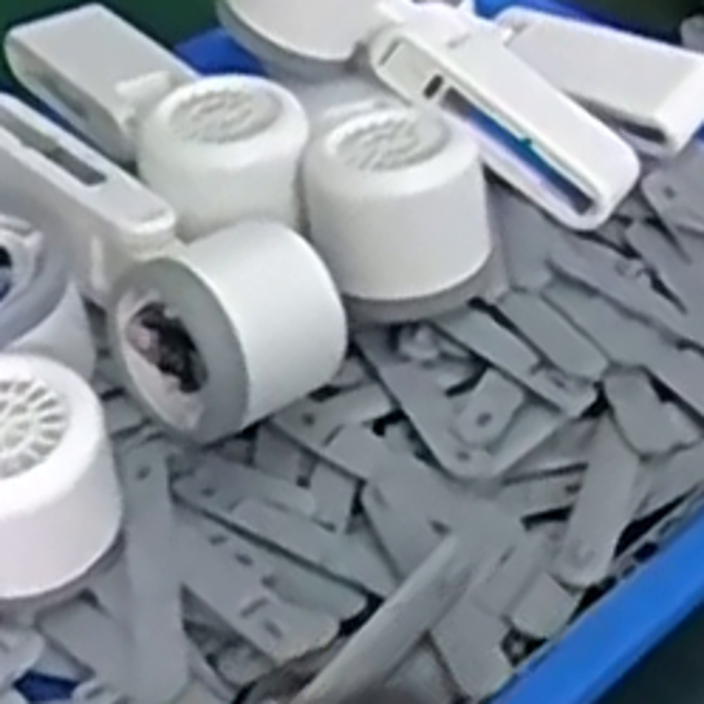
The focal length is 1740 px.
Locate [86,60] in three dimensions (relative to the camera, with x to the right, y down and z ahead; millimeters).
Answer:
(-98, -107, 640)

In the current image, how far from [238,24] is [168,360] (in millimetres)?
149

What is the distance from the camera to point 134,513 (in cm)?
53.0

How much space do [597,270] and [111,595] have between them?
21.1cm

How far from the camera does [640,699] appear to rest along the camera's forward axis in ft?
1.621

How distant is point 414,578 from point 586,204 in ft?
0.584

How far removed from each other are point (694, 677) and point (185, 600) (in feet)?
0.481

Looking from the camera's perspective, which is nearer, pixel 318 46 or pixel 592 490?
pixel 592 490

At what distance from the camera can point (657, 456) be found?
53.6 cm

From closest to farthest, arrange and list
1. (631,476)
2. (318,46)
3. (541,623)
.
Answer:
1. (541,623)
2. (631,476)
3. (318,46)

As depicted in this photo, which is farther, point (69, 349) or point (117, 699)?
point (69, 349)

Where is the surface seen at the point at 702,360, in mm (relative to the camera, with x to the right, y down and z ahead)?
(113, 3, 562)

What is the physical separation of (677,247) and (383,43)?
5.06 inches

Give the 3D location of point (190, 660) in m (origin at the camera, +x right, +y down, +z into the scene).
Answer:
(-0.044, 0.085, 0.488)

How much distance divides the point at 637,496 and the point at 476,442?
0.169ft

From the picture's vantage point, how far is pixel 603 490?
0.530 meters

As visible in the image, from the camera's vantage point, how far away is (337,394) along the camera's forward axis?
56.9 cm

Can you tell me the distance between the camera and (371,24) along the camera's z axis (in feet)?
2.045

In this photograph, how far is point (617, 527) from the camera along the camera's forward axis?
1.693 feet

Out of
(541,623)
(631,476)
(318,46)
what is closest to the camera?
(541,623)

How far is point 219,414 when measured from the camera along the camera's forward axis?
52.8cm

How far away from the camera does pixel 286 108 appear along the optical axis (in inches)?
23.02

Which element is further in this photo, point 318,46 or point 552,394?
point 318,46
